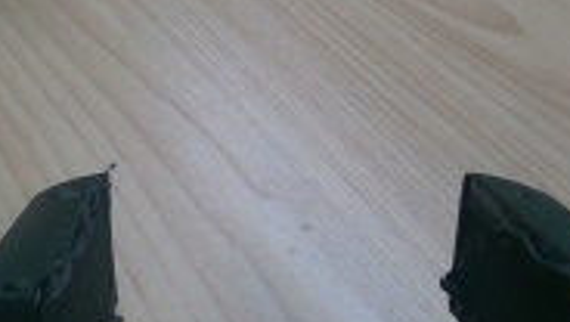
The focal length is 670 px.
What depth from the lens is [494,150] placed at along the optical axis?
0.626 ft

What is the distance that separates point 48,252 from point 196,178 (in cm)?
11.3

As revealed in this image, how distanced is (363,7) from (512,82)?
0.169 feet

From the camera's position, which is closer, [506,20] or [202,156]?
[202,156]

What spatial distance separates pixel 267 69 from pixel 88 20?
6.5 cm

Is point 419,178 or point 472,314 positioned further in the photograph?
point 419,178

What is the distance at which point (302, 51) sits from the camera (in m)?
0.21

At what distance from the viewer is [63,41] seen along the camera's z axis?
217mm

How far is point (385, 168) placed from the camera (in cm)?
18.9

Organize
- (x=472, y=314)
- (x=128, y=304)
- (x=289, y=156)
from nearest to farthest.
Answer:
(x=472, y=314), (x=128, y=304), (x=289, y=156)

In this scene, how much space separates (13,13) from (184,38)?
6.2cm

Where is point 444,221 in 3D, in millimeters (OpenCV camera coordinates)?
(41, 16, 180)

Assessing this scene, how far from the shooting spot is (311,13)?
0.718 feet

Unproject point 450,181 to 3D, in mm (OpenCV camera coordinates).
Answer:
(44, 6, 186)

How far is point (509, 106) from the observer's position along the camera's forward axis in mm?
198

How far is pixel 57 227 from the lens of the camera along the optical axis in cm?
8.3

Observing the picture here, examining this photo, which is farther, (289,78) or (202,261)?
(289,78)

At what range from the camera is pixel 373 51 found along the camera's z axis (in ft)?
0.69

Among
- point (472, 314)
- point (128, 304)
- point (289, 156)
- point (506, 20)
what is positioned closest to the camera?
point (472, 314)

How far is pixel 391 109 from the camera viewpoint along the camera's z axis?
0.653 ft

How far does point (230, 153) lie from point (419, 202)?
54mm

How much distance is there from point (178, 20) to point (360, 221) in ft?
0.30

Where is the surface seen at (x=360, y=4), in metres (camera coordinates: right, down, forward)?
(0.024, -0.050, 0.220)
